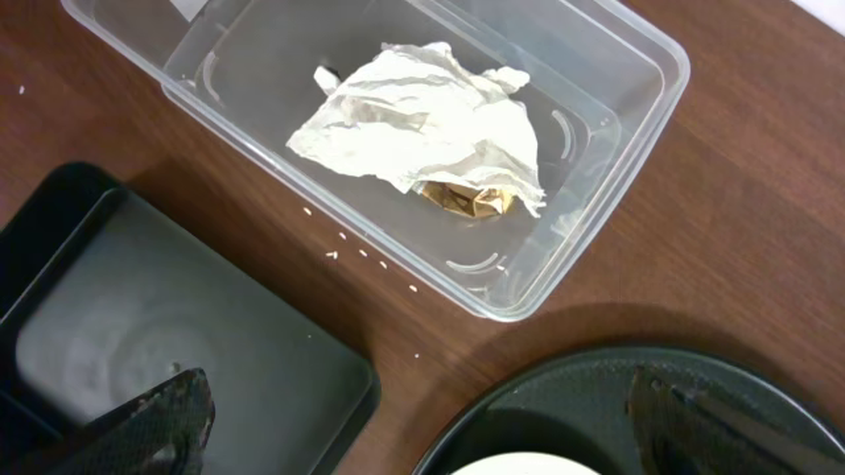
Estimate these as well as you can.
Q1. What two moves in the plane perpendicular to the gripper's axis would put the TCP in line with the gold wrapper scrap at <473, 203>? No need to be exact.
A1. right by 3cm, down by 4cm

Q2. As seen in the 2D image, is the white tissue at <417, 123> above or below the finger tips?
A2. above

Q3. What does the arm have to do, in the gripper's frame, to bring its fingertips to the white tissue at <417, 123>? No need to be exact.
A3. left by 0cm, up by 1cm, forward by 23cm

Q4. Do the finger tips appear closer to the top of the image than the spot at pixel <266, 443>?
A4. yes

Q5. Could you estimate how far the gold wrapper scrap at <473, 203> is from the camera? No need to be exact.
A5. 30cm

